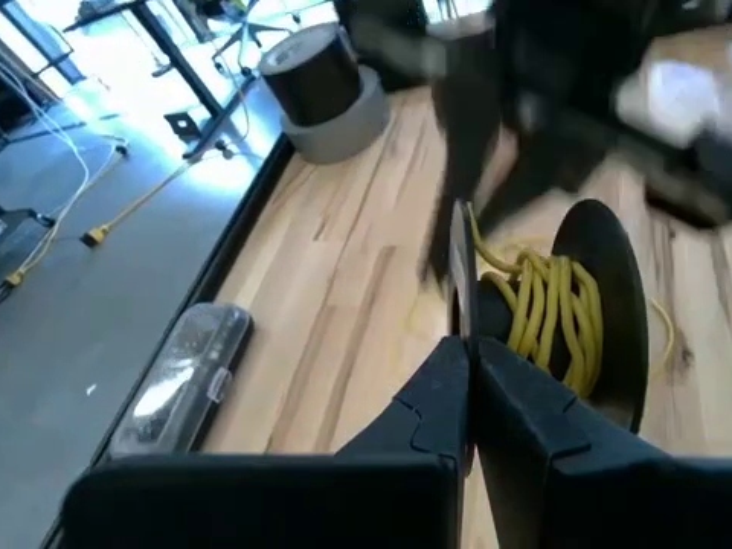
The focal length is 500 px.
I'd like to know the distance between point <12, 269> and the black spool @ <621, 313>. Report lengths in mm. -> Close to 3469 mm.
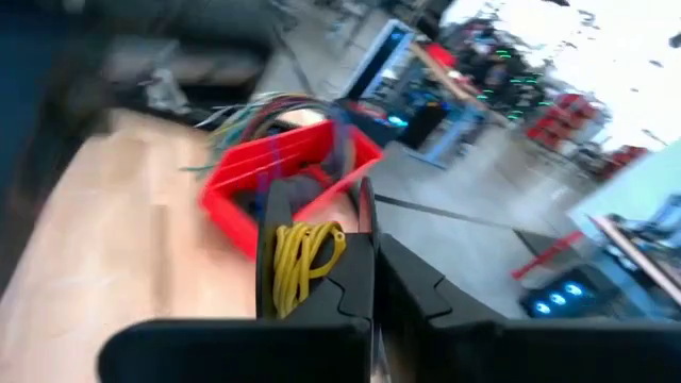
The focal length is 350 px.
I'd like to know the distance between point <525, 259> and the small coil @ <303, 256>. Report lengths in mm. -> Close to 3674 mm.
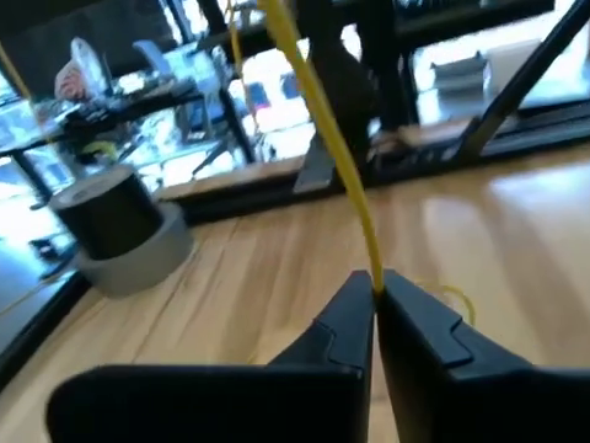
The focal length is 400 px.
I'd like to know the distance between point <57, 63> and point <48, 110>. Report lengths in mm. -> Close to 778 mm.
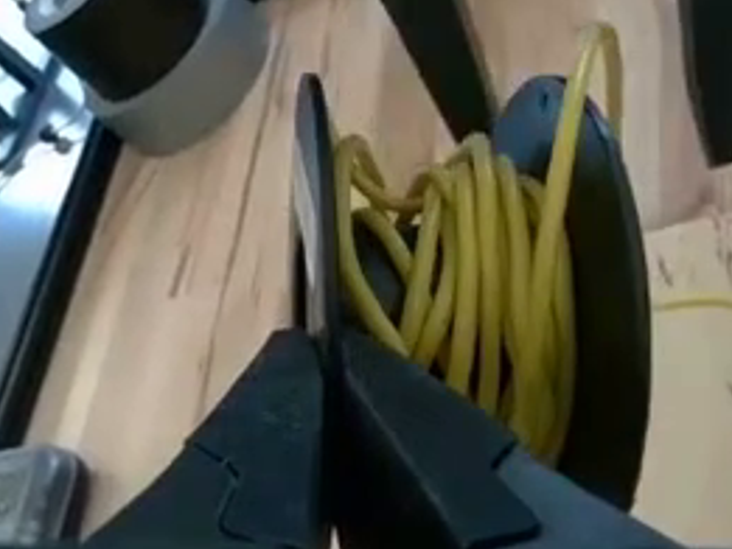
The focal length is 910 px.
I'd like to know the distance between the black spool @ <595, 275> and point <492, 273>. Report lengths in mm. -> Close to 15 mm.
